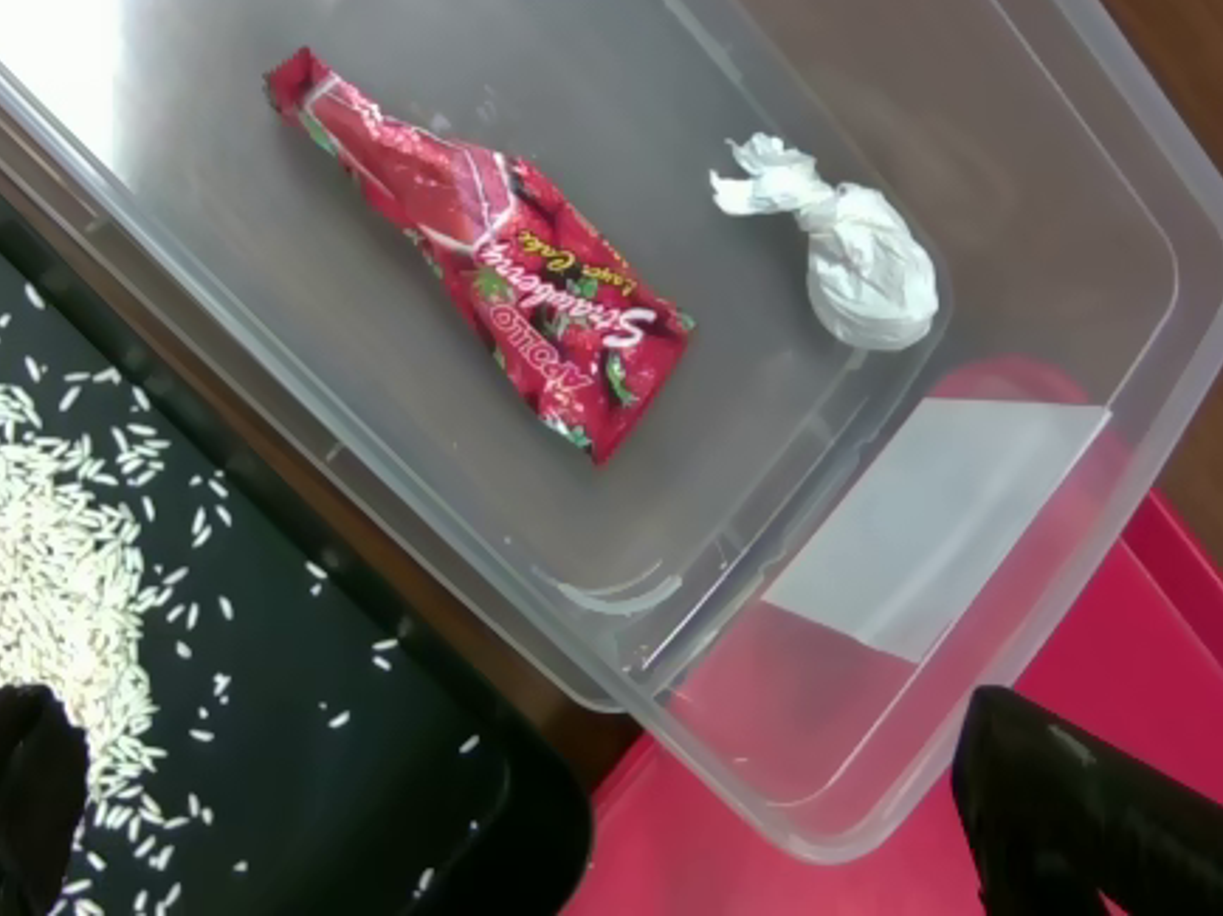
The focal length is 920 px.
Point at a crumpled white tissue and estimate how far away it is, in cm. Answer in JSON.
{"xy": [858, 263], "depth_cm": 26.7}
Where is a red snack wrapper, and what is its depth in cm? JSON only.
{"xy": [491, 255], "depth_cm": 25.3}
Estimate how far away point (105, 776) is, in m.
0.229
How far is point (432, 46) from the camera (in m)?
0.262
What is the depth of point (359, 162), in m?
0.237
